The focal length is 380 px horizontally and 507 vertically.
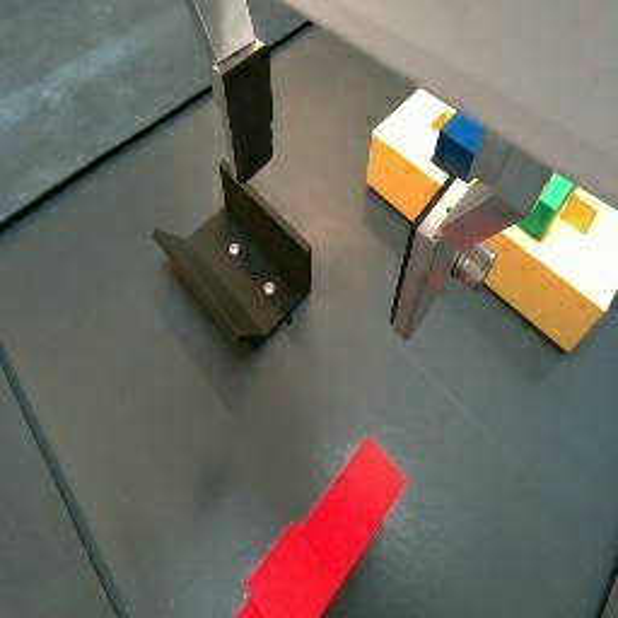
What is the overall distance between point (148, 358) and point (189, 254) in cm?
8.0

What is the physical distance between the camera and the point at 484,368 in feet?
1.068

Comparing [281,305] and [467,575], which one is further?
[281,305]

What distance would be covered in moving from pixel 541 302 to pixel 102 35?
61.9 centimetres

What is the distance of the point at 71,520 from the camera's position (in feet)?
0.868

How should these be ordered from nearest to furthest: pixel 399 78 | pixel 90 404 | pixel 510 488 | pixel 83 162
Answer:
pixel 510 488 → pixel 90 404 → pixel 83 162 → pixel 399 78

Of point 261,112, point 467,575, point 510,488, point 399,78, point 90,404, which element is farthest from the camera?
point 399,78

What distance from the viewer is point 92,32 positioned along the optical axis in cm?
54.5

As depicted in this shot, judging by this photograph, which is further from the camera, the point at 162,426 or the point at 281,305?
the point at 281,305

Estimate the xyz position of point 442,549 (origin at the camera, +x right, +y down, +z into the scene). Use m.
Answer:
(0.100, 0.128, 0.265)

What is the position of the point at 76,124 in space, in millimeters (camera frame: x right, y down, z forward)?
(-271, -166, 447)

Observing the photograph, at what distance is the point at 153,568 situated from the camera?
260 mm

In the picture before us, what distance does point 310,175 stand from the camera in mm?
428

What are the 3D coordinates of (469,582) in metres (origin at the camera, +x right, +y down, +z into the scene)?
(0.115, 0.142, 0.256)

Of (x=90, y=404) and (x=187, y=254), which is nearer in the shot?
(x=90, y=404)

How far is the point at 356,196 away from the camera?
16.28 inches

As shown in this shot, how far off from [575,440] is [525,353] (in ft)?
0.207

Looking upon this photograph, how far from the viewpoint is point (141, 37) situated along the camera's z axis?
538 millimetres

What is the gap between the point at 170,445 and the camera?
29.7 centimetres

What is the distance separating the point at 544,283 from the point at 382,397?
15.4 centimetres

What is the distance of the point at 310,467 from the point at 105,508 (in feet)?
0.505

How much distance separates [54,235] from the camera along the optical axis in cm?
38.9

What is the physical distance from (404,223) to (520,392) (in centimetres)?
16.4
